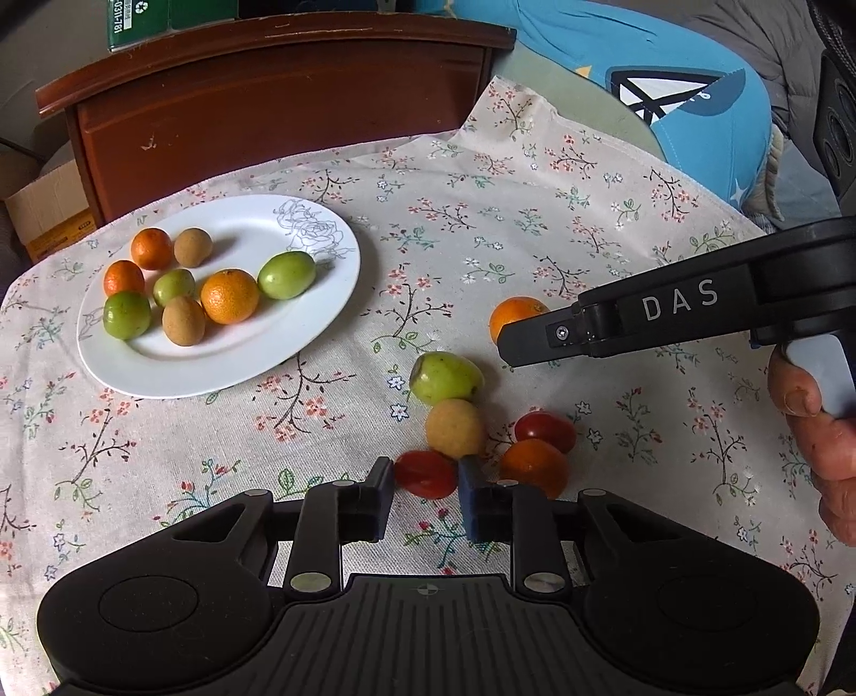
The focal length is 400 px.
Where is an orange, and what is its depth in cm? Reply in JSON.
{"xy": [230, 293], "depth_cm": 20.0}
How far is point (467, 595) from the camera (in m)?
0.059
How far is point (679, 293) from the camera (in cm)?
8.1
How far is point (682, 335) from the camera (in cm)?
8.3
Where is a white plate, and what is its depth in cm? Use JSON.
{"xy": [247, 228], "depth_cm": 28.1}
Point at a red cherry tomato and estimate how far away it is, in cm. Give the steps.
Pixel: (426, 474)
Edges: (425, 451), (425, 498)
Apparent size = 498 - 451 = 47 px
Actual size ~ 2.0 cm
Depth = focal length * actual size / apparent size = 400 * 2.0 / 47 = 17.0 cm
